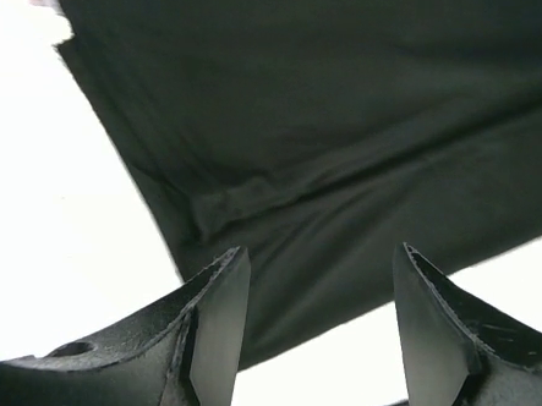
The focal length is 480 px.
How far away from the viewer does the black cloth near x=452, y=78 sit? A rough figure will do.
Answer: 10 in
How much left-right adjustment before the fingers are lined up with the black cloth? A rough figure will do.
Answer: Right 3 in
